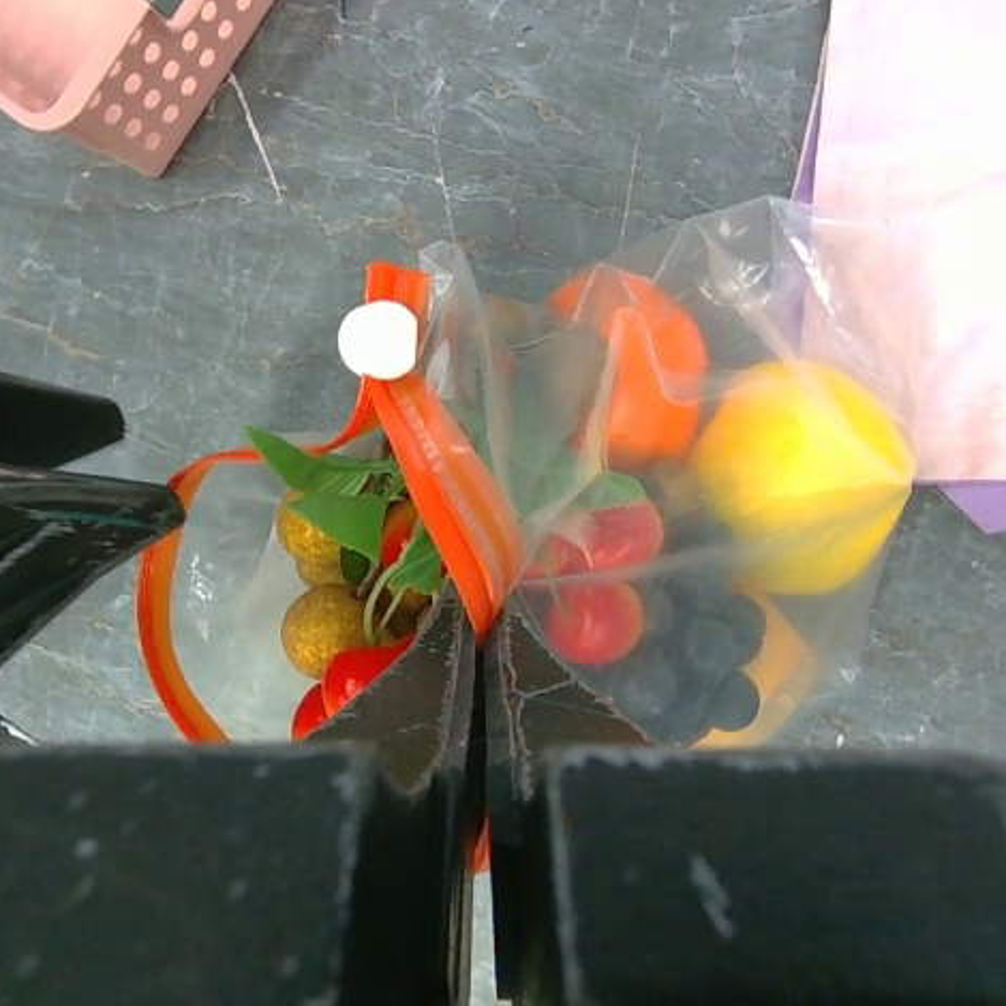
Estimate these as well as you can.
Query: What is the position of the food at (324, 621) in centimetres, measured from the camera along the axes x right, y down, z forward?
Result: -4.5, 3.4, 22.7
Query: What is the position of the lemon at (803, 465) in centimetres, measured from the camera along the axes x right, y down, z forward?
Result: 10.0, -0.9, 26.7
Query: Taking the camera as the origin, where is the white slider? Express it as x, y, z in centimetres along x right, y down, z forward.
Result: -2.3, -3.0, 16.5
